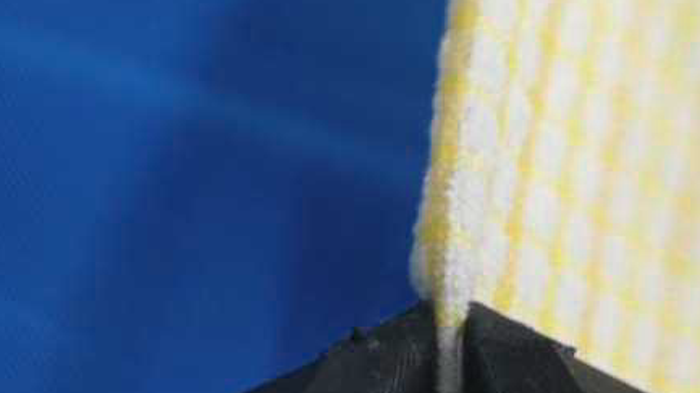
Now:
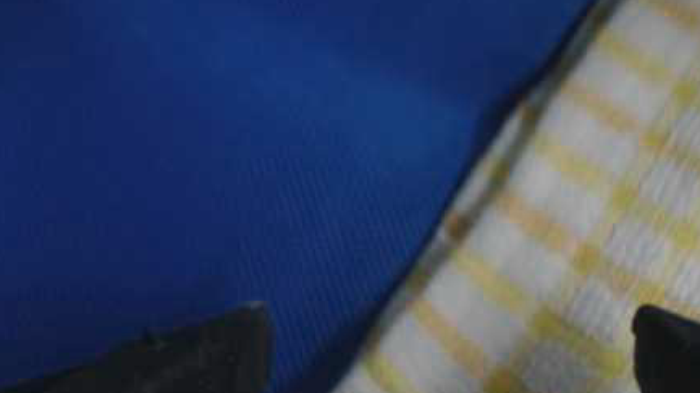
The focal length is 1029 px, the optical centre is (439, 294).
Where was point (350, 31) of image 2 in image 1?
out of view
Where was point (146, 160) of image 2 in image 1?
out of view
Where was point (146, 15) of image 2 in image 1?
out of view
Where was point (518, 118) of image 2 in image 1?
out of view
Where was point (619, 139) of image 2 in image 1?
out of view
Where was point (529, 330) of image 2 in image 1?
out of view
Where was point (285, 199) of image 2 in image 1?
out of view
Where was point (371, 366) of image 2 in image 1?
out of view
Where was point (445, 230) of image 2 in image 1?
out of view
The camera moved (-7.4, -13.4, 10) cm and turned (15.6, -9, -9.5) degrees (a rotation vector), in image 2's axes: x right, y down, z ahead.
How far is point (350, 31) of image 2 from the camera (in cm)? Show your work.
In image 1: out of view, so can't triangulate
Depth by eye ≈ 19.7 cm
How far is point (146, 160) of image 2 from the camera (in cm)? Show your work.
In image 1: out of view, so can't triangulate
Depth by eye ≈ 18.8 cm
